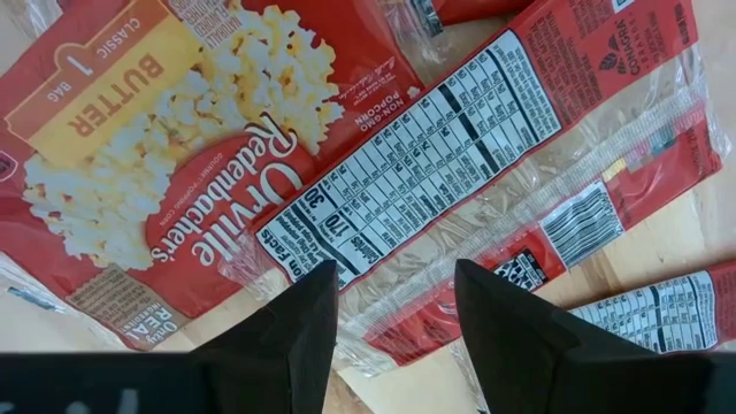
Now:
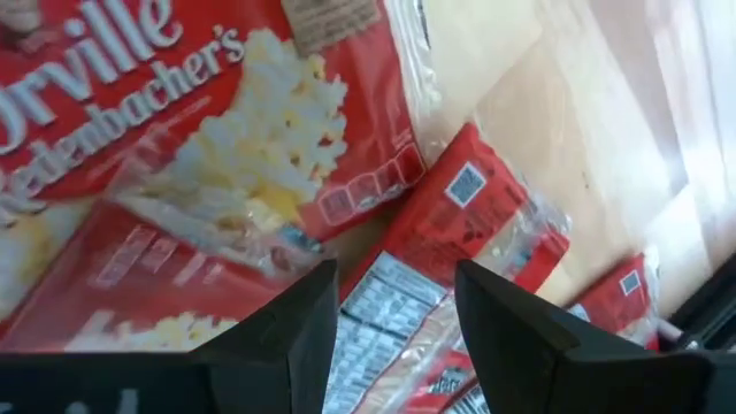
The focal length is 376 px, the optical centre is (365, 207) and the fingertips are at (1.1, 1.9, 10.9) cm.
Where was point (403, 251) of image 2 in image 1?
[527, 39]
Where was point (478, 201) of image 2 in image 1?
[636, 12]
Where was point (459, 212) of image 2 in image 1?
[609, 15]
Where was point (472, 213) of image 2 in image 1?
[623, 25]
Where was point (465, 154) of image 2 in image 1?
out of view
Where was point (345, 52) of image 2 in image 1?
out of view
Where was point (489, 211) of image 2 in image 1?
[643, 33]
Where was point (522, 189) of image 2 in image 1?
[693, 18]
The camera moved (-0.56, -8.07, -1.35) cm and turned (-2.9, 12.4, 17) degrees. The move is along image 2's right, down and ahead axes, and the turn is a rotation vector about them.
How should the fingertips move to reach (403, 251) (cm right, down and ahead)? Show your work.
In image 1: (527, 39)
Lens distortion: small
Without the rotation = (527, 39) rotated by (2.9, -12.4, -17) degrees = (386, -2)
Shift in y = -2 − 251 = -253 px
Pixels from centre = -2 − 207 = -209 px
Depth = (focal length × move down − pixels from centre × move ahead) / shift = (376 × (-8.07) − (-209) × (-1.35)) / (-253) = (-3034.32 − 282.15) / (-253) = -3316.47 / (-253) = 13.1 cm
Right of the camera = (x − centre x) × depth / focal length = (403 − 365) × 13.1 / 376 = 1.3 cm
Down from the camera = (y − centre y) × depth / focal length = (251 − 207) × 13.1 / 376 = 1.5 cm
From the fingertips = (right, down, depth) − fingertips = (1.3, 1.5, 13.1) − (1.1, 1.9, 10.9) = (0.2, -0.4, 2.2) cm
Between the fingers? no
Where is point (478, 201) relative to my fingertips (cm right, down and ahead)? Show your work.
In image 1: (636, 12)
Lens distortion: small
Without the rotation = (636, 12) rotated by (2.9, -12.4, -17) degrees = (472, -46)
Shift in y = -46 − 201 = -247 px
Pixels from centre = -46 − 207 = -253 px
Depth = (focal length × move down − pixels from centre × move ahead) / shift = (376 × (-8.07) − (-253) × (-1.35)) / (-247) = (-3034.32 − 341.55) / (-247) = -3375.87 / (-247) = 13.7 cm
Right of the camera = (x − centre x) × depth / focal length = (478 − 365) × 13.7 / 376 = 4.1 cm
Down from the camera = (y − centre y) × depth / focal length = (201 − 207) × 13.7 / 376 = -0.2 cm
From the fingertips = (right, down, depth) − fingertips = (4.1, -0.2, 13.7) − (1.1, 1.9, 10.9) = (3.0, -2.1, 2.8) cm
Between the fingers? no
